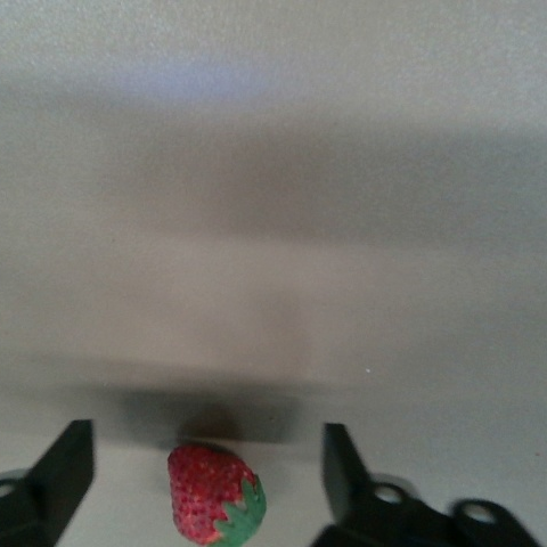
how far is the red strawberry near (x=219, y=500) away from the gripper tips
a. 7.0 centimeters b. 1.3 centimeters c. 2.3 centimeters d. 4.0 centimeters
c. 2.3 centimeters
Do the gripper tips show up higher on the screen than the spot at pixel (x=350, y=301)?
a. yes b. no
b. no
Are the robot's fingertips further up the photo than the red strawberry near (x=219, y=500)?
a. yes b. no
a. yes
